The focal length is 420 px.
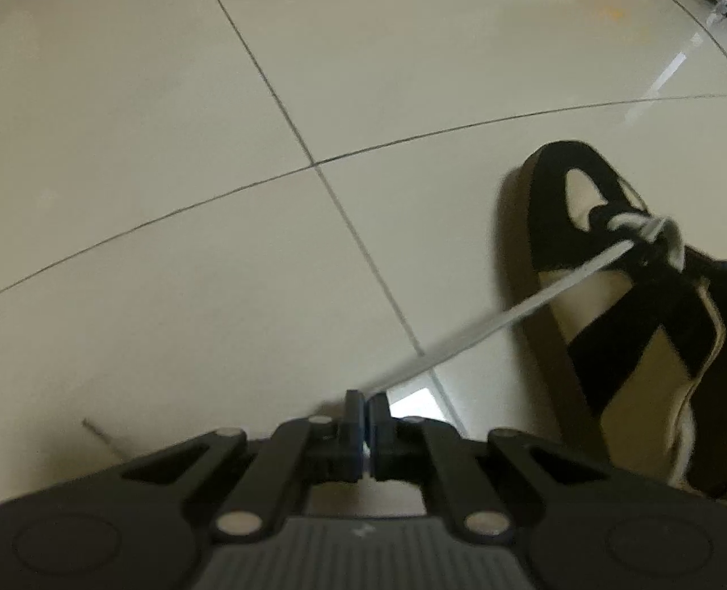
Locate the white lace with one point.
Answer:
(509, 315)

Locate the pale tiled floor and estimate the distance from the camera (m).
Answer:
(196, 127), 0.217 m

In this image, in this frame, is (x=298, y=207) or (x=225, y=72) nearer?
(x=298, y=207)

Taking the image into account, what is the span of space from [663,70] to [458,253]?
50.6 centimetres

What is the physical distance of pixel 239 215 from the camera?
20.1 centimetres

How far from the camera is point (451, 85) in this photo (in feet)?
0.899

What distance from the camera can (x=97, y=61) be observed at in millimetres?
227

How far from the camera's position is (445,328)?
200mm

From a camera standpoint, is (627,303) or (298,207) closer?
(627,303)

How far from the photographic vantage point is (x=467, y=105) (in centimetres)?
26.8

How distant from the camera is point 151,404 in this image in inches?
6.28

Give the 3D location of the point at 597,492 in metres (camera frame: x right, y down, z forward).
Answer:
(0.043, 0.036, 0.064)

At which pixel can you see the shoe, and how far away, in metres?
(616, 308), 0.159 metres

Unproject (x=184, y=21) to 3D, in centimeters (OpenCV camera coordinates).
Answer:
(-13.8, -21.2, 25.6)

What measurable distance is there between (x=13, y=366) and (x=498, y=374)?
0.775 feet

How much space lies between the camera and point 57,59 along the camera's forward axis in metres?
0.223

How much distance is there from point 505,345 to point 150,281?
0.174m

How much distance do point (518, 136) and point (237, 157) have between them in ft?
0.612

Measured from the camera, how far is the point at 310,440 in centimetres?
9.6

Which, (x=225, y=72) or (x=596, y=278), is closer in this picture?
(x=596, y=278)
